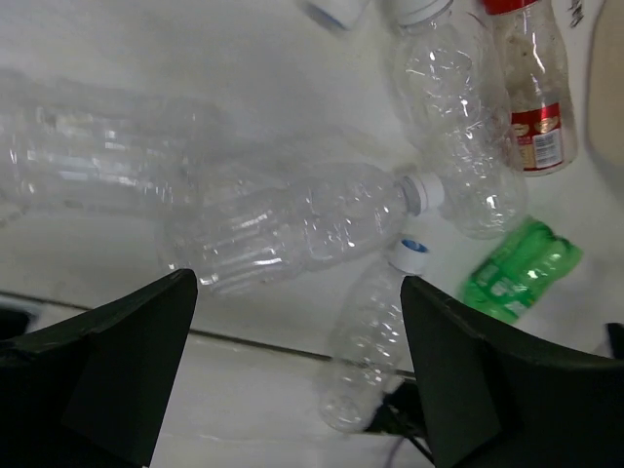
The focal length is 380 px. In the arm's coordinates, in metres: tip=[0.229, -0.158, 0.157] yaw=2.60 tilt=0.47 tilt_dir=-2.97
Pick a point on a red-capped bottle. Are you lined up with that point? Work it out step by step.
Red-capped bottle: pixel (527, 34)
Going straight down, the gripper lands at: (229, 152)
Gap right in the image ≈ 0.195 m
Gap up in the image ≈ 0.071 m
Image right, in the arm's axes = (cos(yaw), sin(yaw)) = (cos(2.60), sin(2.60)) = (-0.857, 0.516)
Image up, in the arm's axes = (-sin(yaw), cos(yaw)) = (-0.516, -0.857)
Move = gap right × image right + gap up × image up = 0.195 × (-0.857, 0.516) + 0.071 × (-0.516, -0.857) = (-0.204, 0.040) m
Target = tip + move = (0.229, -0.158) + (-0.204, 0.040) = (0.025, -0.118) m
Length of the move = √((-0.204)² + 0.040²) = 0.208 m
Lined up (within 0.02 m)? 0.208 ≥ 0.02, so no
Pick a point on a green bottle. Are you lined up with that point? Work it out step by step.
Green bottle: pixel (533, 257)
Going straight down, the gripper lands at: (229, 152)
Gap right in the image ≈ 0.280 m
Gap up in the image ≈ -0.130 m
Image right, in the arm's axes = (cos(yaw), sin(yaw)) = (cos(2.60), sin(2.60)) = (-0.857, 0.516)
Image up, in the arm's axes = (-sin(yaw), cos(yaw)) = (-0.516, -0.857)
Move = gap right × image right + gap up × image up = 0.280 × (-0.857, 0.516) + (-0.130) × (-0.516, -0.857) = (-0.173, 0.256) m
Target = tip + move = (0.229, -0.158) + (-0.173, 0.256) = (0.056, 0.098) m
Length of the move = √((-0.173)² + 0.256²) = 0.309 m
Lined up (within 0.02 m)? 0.309 ≥ 0.02, so no
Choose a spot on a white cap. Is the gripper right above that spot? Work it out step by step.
White cap: pixel (408, 257)
Going straight down, the gripper lands at: (229, 152)
Gap right in the image ≈ 0.136 m
Gap up in the image ≈ -0.100 m
Image right, in the arm's axes = (cos(yaw), sin(yaw)) = (cos(2.60), sin(2.60)) = (-0.857, 0.516)
Image up, in the arm's axes = (-sin(yaw), cos(yaw)) = (-0.516, -0.857)
Move = gap right × image right + gap up × image up = 0.136 × (-0.857, 0.516) + (-0.100) × (-0.516, -0.857) = (-0.065, 0.156) m
Target = tip + move = (0.229, -0.158) + (-0.065, 0.156) = (0.164, -0.002) m
Length of the move = √((-0.065)² + 0.156²) = 0.169 m
Lined up (within 0.02 m)? 0.169 ≥ 0.02, so no
